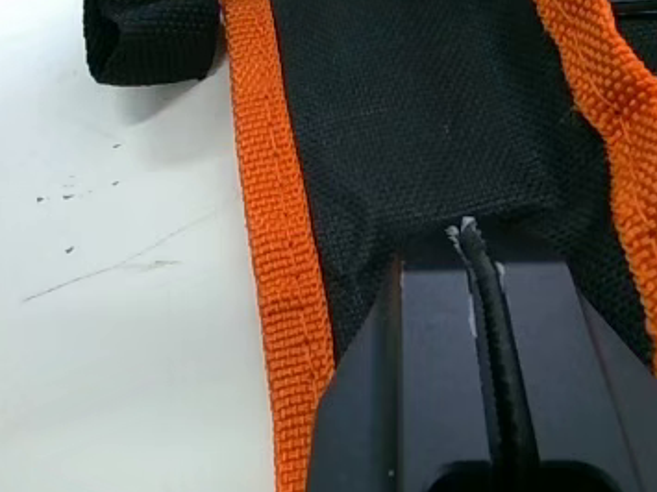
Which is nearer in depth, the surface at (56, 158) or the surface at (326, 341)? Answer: the surface at (326, 341)
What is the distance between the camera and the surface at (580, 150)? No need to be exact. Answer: 102 mm
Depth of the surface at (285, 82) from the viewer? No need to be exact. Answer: 121 mm
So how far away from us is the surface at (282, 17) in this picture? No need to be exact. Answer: 128 mm
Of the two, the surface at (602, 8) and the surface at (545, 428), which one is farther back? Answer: the surface at (602, 8)
